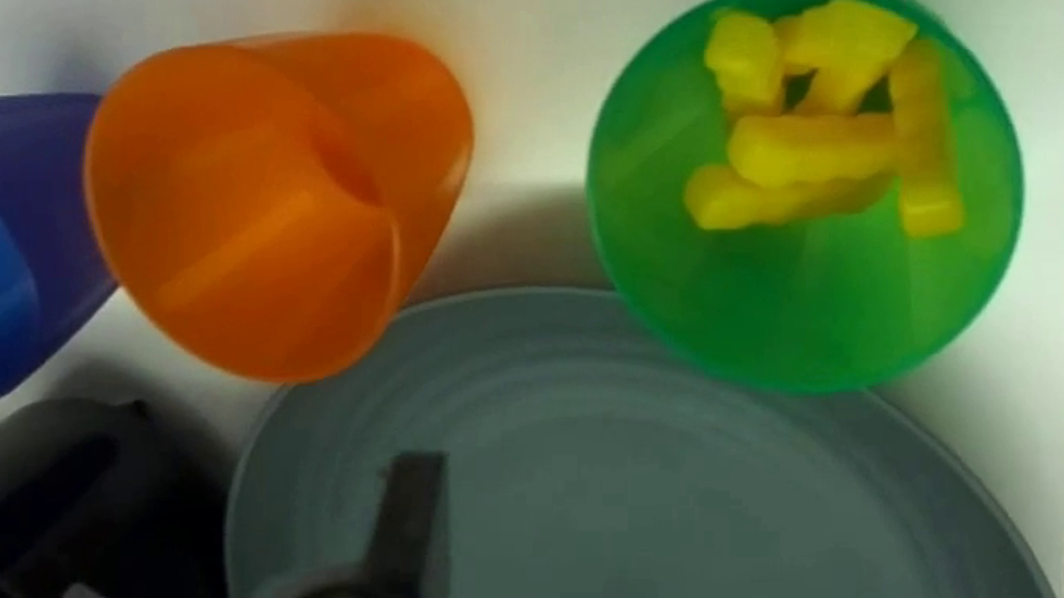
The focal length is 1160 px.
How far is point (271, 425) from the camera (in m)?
0.360
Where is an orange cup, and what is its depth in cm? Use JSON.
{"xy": [276, 161], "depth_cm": 31.7}
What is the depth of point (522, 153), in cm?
31.8
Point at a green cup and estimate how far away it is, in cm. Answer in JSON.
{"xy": [804, 306], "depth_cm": 24.7}
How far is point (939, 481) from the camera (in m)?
0.291
